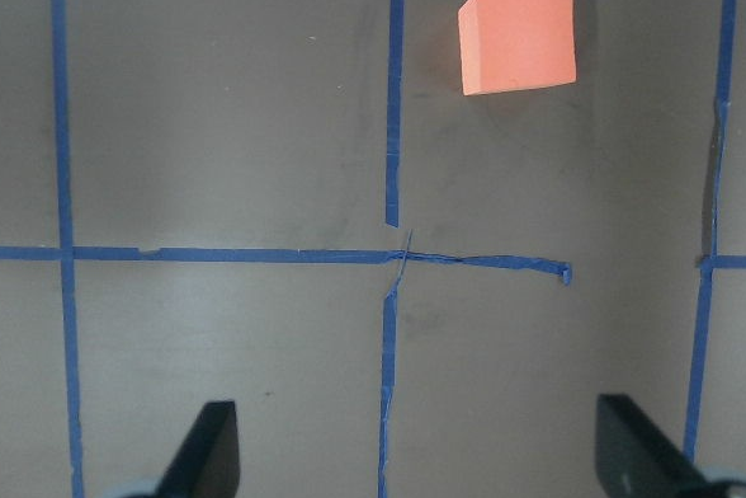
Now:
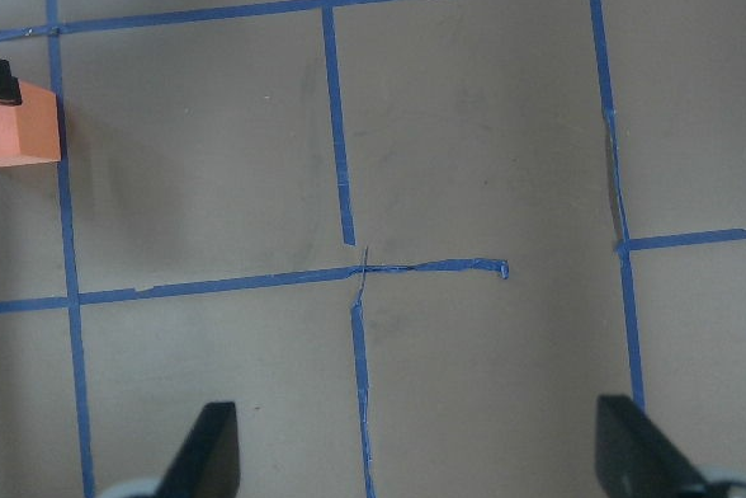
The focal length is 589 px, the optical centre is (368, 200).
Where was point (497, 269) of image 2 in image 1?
[559, 273]
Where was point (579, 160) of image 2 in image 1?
[676, 157]
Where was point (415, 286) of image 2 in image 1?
[462, 281]
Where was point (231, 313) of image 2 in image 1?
[247, 287]
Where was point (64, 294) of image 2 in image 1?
[56, 245]
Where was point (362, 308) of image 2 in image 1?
[397, 298]
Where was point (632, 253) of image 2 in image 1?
[716, 271]
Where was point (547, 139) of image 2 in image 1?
[643, 127]
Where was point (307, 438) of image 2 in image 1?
[320, 432]
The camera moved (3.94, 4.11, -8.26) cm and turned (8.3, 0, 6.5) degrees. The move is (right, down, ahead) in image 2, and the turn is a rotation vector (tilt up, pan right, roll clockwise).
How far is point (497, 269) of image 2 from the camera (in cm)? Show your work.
Match in image 1: (559, 273)
Lens distortion: small
Corrected for the turn = (559, 273) rotated by (-8.3, 0, -6.5) degrees = (576, 339)
Parallax in x = 576 - 497 = 79 px
Pixels from centre = 576 - 368 = 208 px
Depth = (focal length × move right - pixels from centre × move ahead) / parallax = (589 × 3.94 - 208 × (-8.26)) / 79 = (2320.66 - (-1718.08)) / 79 = 4038.74 / 79 = 51.1 cm
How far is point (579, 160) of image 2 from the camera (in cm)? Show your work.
Match in image 1: (676, 157)
Lens distortion: small
Corrected for the turn = (676, 157) rotated by (-8.3, 0, -6.5) degrees = (673, 208)
Parallax in x = 673 - 579 = 94 px
Pixels from centre = 673 - 368 = 305 px
Depth = (focal length × move right - pixels from centre × move ahead) / parallax = (589 × 3.94 - 305 × (-8.26)) / 94 = (2320.66 - (-2519.3)) / 94 = 4839.96 / 94 = 51.5 cm
